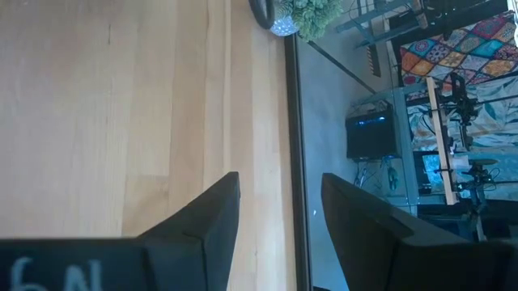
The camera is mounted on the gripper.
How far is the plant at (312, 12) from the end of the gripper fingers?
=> About 15.4 in.
